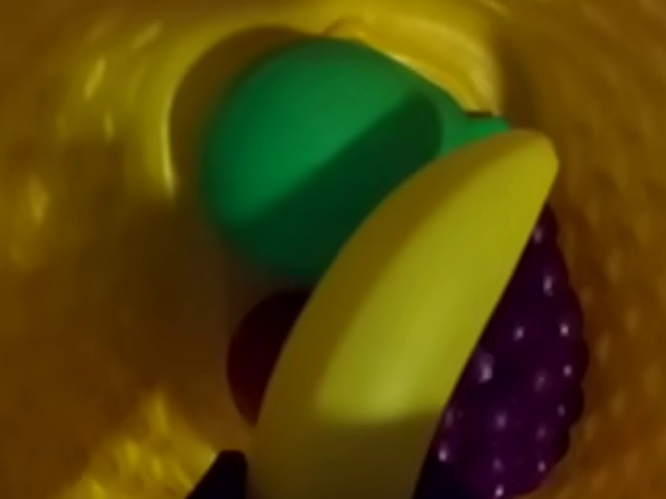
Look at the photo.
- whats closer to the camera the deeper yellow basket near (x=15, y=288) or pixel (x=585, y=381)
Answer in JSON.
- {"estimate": "deeper yellow basket near (x=15, y=288)"}
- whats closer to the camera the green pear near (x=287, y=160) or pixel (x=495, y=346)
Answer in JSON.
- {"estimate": "green pear near (x=287, y=160)"}
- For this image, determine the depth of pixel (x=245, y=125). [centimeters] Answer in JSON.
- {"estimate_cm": 15.1}
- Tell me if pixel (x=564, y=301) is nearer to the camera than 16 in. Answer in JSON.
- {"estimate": true}
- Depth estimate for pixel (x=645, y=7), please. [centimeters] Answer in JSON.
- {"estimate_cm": 13.0}
